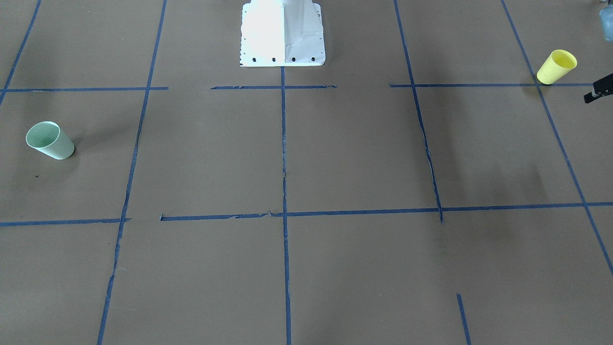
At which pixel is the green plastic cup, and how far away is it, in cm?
(47, 137), 84.8 cm
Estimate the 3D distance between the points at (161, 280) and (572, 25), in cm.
152.6
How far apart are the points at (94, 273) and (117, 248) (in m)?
0.068
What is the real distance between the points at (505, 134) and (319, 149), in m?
0.546
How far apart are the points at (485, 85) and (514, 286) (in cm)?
60.0
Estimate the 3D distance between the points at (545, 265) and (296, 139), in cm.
69.9
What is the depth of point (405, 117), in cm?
97.0
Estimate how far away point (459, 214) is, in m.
0.852
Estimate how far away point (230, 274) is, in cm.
77.1
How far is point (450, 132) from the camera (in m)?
0.961
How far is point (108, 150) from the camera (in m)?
0.884
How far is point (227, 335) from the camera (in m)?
0.721
